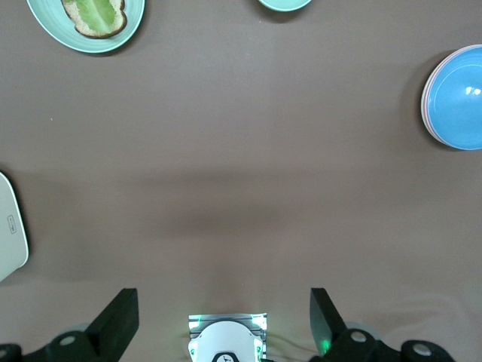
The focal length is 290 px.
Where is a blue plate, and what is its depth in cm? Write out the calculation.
Location: (454, 94)
Endpoints: (454, 56), (454, 147)
Apparent span = 147 − 56 = 91 px
Actual span ≈ 18.0 cm
Distance from the camera = focal length × actual span / apparent span = 290 × 18.0 / 91 = 57.4 cm
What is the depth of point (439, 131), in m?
0.599
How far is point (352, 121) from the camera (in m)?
0.605
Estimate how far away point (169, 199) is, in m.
0.629
